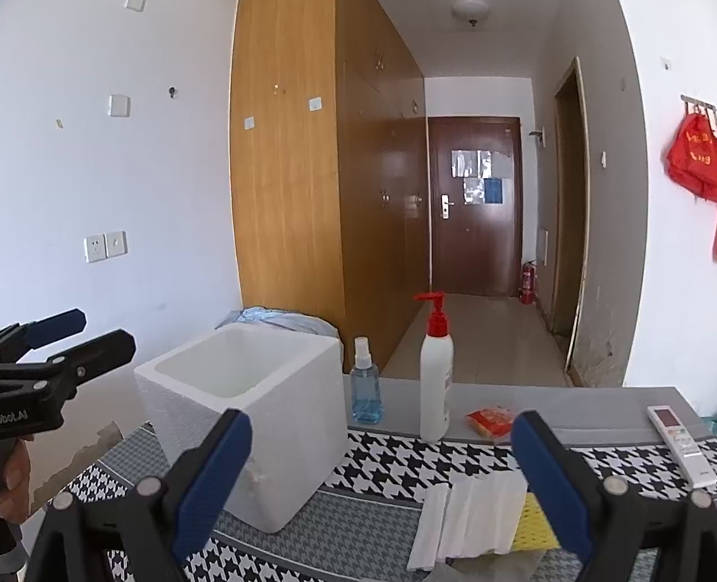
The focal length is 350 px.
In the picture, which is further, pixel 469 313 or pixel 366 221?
pixel 469 313

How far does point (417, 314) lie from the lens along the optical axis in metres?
3.25

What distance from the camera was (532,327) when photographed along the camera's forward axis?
2.75 metres

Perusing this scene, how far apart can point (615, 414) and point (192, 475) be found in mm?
579

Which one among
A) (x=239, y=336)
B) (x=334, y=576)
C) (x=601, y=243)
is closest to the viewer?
(x=334, y=576)

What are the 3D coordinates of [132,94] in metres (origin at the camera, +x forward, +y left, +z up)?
(0.978, 0.883, 0.777)

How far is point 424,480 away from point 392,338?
2089 millimetres

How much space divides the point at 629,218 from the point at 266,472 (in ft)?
5.13

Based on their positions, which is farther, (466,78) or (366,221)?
(466,78)

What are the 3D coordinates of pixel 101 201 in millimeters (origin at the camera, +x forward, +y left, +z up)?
(957, 909, 332)

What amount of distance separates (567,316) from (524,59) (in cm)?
250.3

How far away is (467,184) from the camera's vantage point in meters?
3.56

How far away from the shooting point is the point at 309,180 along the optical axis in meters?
1.49

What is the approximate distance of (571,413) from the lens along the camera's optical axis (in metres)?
0.44

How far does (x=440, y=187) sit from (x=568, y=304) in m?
1.91

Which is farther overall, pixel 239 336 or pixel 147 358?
pixel 147 358

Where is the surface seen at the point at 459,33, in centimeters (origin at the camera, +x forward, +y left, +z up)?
(225.1, -79.9, 220.2)

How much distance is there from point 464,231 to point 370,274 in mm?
2174

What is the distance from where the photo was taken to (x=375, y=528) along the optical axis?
29.5cm

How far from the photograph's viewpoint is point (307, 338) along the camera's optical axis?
39.9 centimetres

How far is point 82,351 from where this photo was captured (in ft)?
0.42

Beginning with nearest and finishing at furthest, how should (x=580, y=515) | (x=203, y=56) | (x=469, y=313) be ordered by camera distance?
1. (x=580, y=515)
2. (x=203, y=56)
3. (x=469, y=313)

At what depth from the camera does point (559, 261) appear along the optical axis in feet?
8.00
